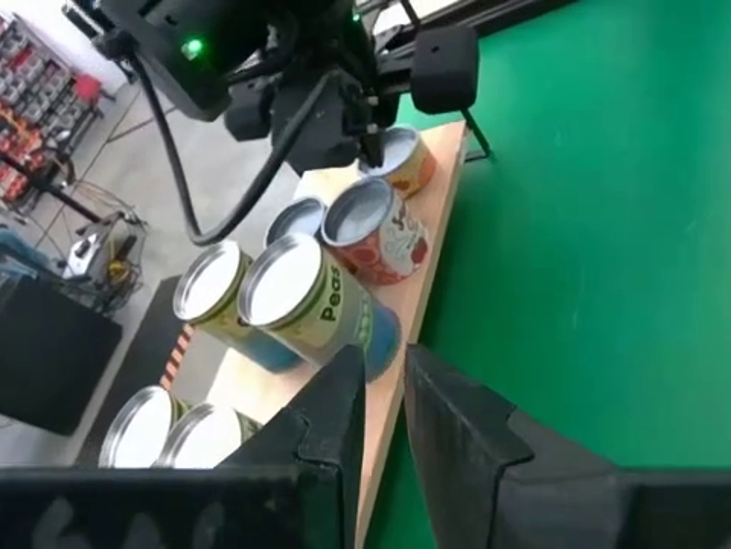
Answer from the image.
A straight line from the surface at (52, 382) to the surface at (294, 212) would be 2.40 m long.
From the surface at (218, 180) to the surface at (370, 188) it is 2.74 m.
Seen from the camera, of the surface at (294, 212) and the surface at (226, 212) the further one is the surface at (226, 212).
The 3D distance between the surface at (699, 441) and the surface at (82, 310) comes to 2.68 m.
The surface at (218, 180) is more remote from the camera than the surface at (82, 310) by 0.52 m.
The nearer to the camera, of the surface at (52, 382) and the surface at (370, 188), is the surface at (370, 188).
